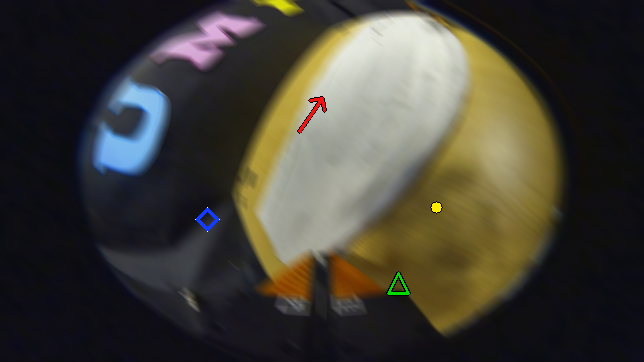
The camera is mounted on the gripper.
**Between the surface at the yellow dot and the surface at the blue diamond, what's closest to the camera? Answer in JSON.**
{"answer": "surface at the yellow dot"}

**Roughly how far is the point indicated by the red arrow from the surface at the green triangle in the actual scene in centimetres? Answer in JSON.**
{"answer_cm": 32.9}

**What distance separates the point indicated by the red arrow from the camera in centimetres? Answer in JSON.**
{"answer_cm": 26.2}

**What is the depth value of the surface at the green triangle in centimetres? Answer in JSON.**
{"answer_cm": 10.7}

